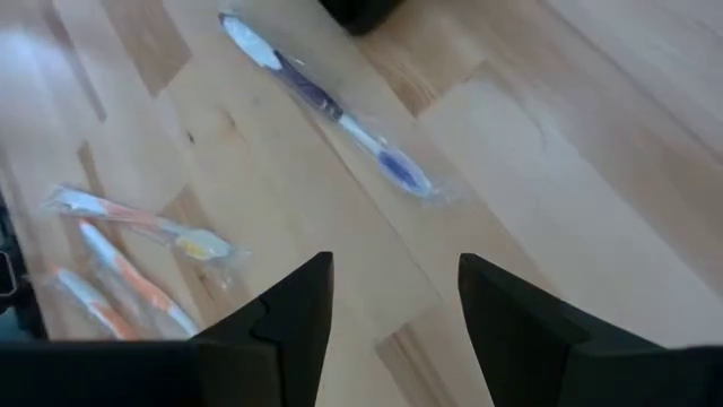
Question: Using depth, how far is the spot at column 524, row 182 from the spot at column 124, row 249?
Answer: roughly 0.265 metres

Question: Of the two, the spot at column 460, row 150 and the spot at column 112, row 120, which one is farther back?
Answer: the spot at column 112, row 120

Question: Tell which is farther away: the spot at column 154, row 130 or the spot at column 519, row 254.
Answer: the spot at column 154, row 130

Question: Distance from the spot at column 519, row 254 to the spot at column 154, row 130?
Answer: roughly 0.252 metres

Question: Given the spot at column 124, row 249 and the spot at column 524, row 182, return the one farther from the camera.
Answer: the spot at column 124, row 249

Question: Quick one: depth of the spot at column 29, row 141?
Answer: roughly 0.319 metres

